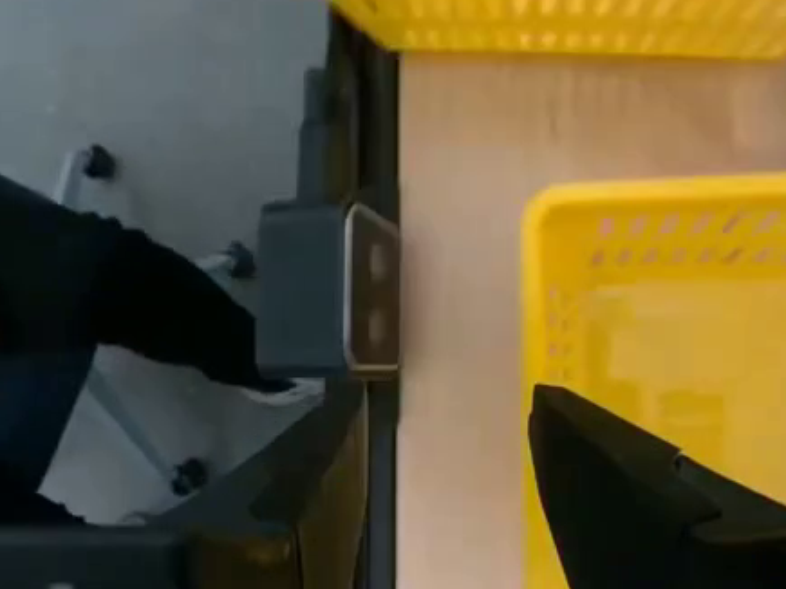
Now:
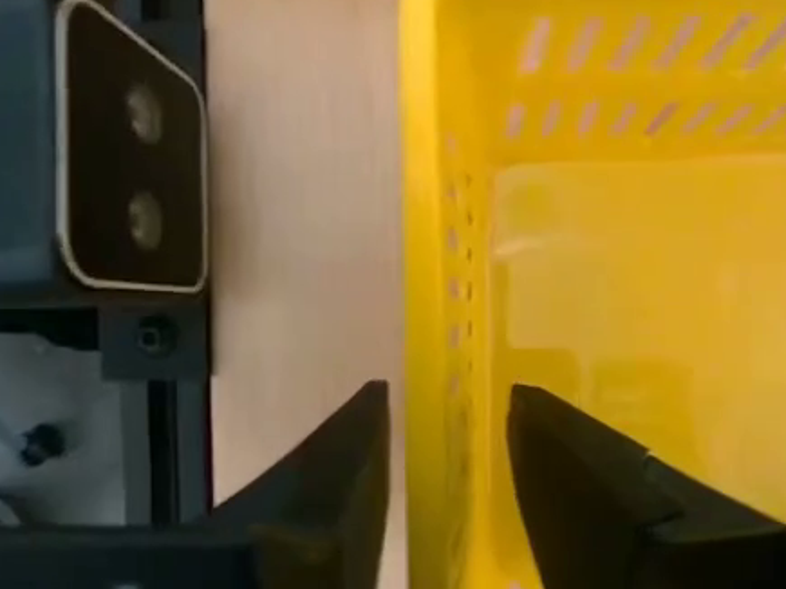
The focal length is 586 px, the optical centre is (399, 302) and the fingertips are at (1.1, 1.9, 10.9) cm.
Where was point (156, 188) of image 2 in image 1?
[382, 307]
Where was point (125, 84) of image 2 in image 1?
[368, 245]
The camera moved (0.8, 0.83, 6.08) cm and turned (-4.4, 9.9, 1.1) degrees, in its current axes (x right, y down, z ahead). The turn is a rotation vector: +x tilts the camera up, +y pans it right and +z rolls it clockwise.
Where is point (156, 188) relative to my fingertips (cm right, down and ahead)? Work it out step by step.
Same point in image 1: (382, 307)
Lens distortion: small
With the camera's turn undone = (382, 307) rotated by (4.4, -9.9, -1.1) degrees = (279, 263)
Disparity in x = 279 − 156 = 123 px
Pixels from centre = 279 − 399 = -120 px
Depth = (focal length × move right − pixels from centre × move ahead) ÷ disparity = (586 × 0.8 − (-120) × 6.08) ÷ 123 = (468.8 − (-729.6)) ÷ 123 = 1198.4 ÷ 123 = 9.7 cm
Right of the camera = (x − centre x) × depth ÷ focal length = (156 − 399) × 9.7 ÷ 586 = -4.0 cm
Down from the camera = (y − centre y) × depth ÷ focal length = (188 − 302) × 9.7 ÷ 586 = -1.9 cm
Offset = (right, down, depth) − fingertips = (-4.0, -1.9, 9.7) − (1.1, 1.9, 10.9) = (-5.1, -3.8, -1.2) cm
Between the fingers? no
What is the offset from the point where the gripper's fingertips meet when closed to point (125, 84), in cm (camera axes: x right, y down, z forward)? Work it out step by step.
Same point in image 1: (368, 245)
Lens distortion: small
With the camera's turn undone = (368, 245) rotated by (4.4, -9.9, -1.1) degrees = (262, 199)
Disparity in x = 262 − 125 = 137 px
Pixels from centre = 262 − 399 = -137 px
Depth = (focal length × move right − pixels from centre × move ahead) ÷ disparity = (586 × 0.8 − (-137) × 6.08) ÷ 137 = (468.8 − (-832.96)) ÷ 137 = 1301.76 ÷ 137 = 9.5 cm
Right of the camera = (x − centre x) × depth ÷ focal length = (125 − 399) × 9.5 ÷ 586 = -4.4 cm
Down from the camera = (y − centre y) × depth ÷ focal length = (84 − 302) × 9.5 ÷ 586 = -3.5 cm
Offset = (right, down, depth) − fingertips = (-4.4, -3.5, 9.5) − (1.1, 1.9, 10.9) = (-5.5, -5.4, -1.4) cm
Between the fingers? no
